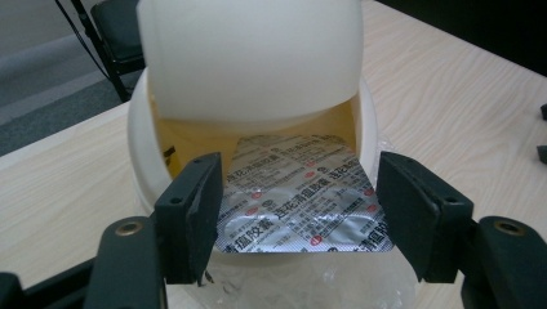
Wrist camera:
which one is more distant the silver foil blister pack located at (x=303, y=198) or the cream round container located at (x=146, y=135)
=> I think the cream round container.
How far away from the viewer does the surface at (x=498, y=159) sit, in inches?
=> About 13.1 inches.
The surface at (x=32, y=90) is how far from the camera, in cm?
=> Estimated at 129.0 centimeters.
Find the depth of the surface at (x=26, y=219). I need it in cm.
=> About 26.9 centimeters.
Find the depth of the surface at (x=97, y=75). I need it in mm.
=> 1376 millimeters or so.
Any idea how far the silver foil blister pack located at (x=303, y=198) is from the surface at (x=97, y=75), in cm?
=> roughly 160.9 centimeters
